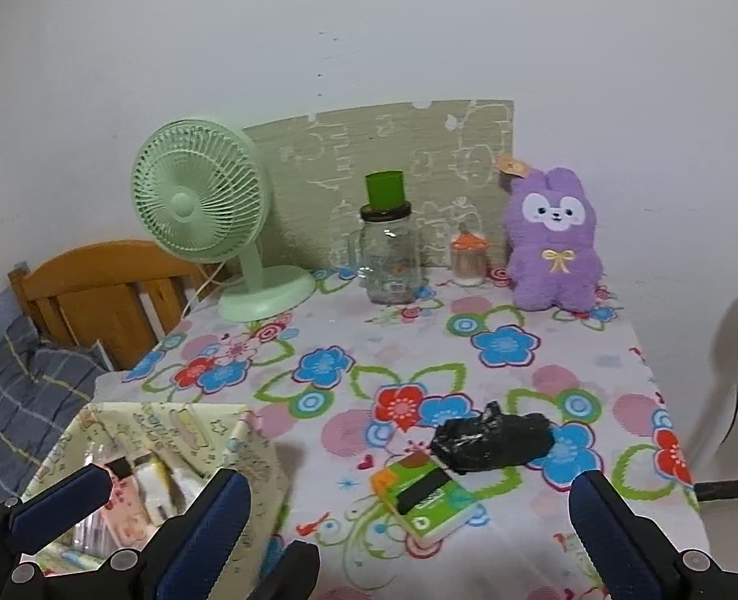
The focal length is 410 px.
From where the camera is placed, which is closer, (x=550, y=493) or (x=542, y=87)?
(x=550, y=493)

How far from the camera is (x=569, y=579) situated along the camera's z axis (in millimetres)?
210

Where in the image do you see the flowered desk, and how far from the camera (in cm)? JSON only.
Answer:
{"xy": [479, 575], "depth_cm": 23.1}

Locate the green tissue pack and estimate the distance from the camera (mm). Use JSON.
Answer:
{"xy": [422, 492], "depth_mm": 278}

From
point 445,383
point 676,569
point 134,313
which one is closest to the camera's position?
point 676,569

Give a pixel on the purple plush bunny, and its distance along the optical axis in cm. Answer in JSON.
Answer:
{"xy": [555, 250], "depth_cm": 50.9}

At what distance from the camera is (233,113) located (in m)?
0.665

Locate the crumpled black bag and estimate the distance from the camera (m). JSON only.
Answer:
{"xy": [492, 439], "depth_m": 0.307}

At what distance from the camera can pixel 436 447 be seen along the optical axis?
0.327 m

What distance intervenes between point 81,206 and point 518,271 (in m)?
1.020

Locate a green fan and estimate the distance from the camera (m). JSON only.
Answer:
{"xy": [200, 204], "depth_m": 0.499}

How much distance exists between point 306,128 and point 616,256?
0.571 m

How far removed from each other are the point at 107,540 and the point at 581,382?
19.19 inches

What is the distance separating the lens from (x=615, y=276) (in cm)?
62.2

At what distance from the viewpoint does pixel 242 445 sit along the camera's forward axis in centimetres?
26.4

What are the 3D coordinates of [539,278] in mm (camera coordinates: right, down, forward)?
(227, -34, 516)

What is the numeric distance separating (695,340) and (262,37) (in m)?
0.980

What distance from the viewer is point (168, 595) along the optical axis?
5.8cm

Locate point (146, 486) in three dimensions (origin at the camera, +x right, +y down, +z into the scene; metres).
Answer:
(-0.177, 0.135, 0.258)

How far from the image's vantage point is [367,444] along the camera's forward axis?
0.365m

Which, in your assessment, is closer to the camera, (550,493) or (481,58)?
(550,493)

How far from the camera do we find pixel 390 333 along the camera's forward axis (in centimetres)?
53.3

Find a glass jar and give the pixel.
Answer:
(390, 260)
